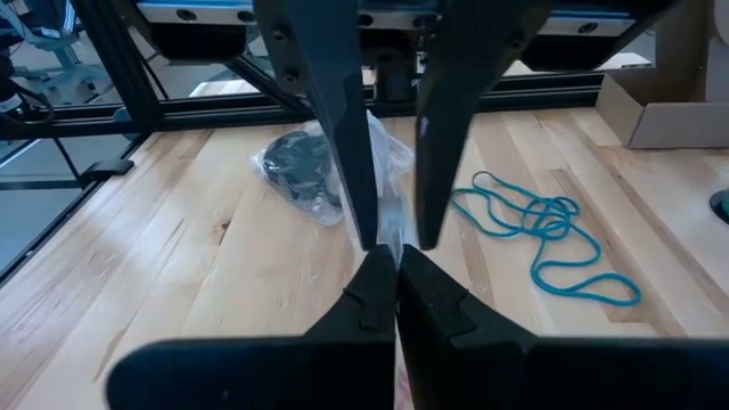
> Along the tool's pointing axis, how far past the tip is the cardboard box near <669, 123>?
29.0cm.
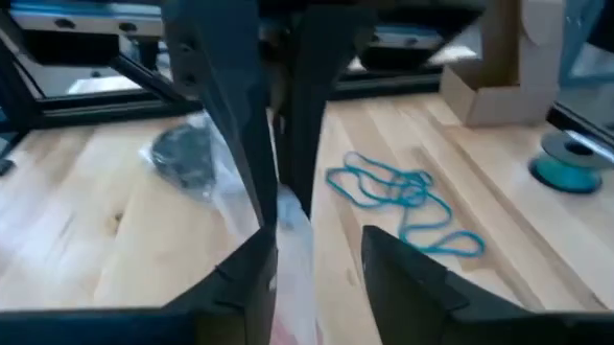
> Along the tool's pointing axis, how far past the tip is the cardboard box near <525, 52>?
32.1cm.
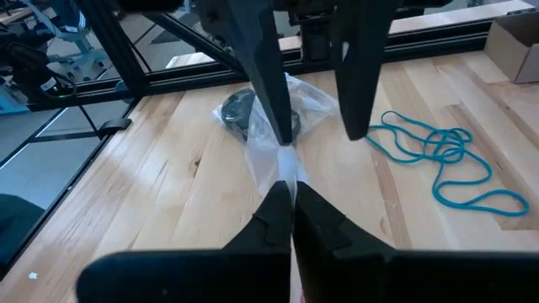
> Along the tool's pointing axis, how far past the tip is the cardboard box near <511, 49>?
29.2cm.
